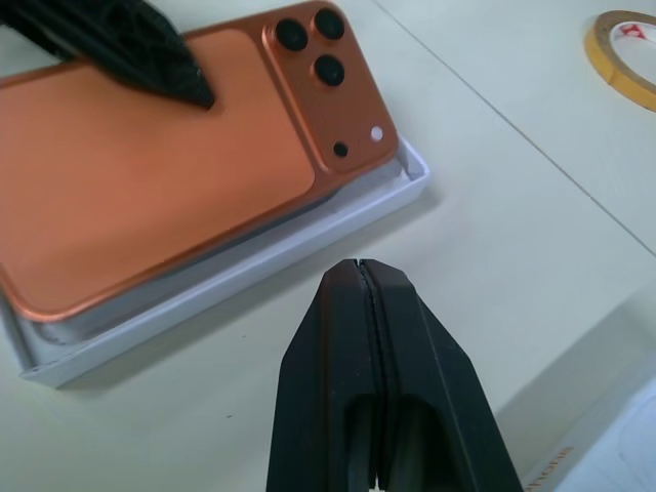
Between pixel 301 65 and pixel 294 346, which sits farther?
pixel 301 65

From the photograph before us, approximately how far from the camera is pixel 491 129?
25.7cm

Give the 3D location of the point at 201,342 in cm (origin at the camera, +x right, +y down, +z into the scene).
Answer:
(-4.9, 4.0, 16.4)

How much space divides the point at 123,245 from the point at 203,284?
42 mm

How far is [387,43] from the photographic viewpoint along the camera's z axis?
0.283m

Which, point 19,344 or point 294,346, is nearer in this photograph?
point 294,346

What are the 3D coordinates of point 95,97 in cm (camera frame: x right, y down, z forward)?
(-7.5, -4.9, 13.2)

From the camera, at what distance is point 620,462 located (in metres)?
0.160

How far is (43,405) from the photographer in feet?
0.471

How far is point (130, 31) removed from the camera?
133mm

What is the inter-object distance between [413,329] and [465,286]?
13.9 centimetres

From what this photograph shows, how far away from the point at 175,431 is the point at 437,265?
5.30 inches

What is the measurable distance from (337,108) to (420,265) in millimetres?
84

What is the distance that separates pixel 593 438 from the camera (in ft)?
0.539

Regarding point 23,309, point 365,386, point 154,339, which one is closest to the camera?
point 365,386

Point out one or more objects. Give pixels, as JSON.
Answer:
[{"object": "phone", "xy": [155, 196]}]

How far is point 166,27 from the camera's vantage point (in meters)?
0.140

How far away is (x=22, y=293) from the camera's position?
119 millimetres
